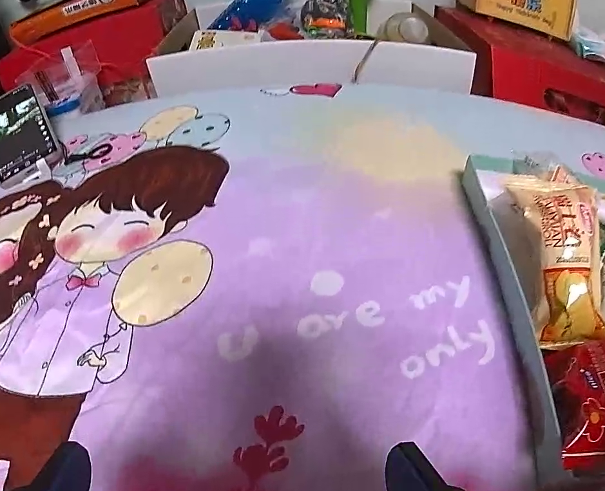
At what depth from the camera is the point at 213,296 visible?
8.87 inches

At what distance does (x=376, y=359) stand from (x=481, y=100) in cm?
37.3

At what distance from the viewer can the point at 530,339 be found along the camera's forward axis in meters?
0.180

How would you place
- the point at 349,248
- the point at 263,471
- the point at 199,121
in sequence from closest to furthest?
1. the point at 263,471
2. the point at 349,248
3. the point at 199,121

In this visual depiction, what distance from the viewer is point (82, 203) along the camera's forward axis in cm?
29.1

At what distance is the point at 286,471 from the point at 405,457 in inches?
3.40

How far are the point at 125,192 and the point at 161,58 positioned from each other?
9.62 inches

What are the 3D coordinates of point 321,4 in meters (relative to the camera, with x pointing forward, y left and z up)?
(0.600, -0.050, 0.424)

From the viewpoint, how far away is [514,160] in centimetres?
28.1

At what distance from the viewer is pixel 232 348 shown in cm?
20.3

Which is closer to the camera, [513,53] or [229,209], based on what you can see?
[229,209]

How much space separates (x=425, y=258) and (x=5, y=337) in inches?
11.22

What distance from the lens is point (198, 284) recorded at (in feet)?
0.759

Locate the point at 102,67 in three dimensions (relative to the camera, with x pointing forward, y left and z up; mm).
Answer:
(535, 297, 307)

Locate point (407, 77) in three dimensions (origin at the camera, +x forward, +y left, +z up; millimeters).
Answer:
(457, -136, 215)

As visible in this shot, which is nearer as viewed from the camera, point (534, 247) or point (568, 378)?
point (568, 378)

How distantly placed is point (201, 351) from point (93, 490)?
0.095 metres

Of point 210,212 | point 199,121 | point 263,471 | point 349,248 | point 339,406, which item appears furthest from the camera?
point 199,121

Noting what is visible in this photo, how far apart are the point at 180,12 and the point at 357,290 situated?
645 millimetres

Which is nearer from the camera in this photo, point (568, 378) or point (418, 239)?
point (568, 378)

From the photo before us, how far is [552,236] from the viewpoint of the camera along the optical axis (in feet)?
0.621

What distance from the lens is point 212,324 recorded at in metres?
0.213

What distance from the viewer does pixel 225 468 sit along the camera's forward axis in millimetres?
159
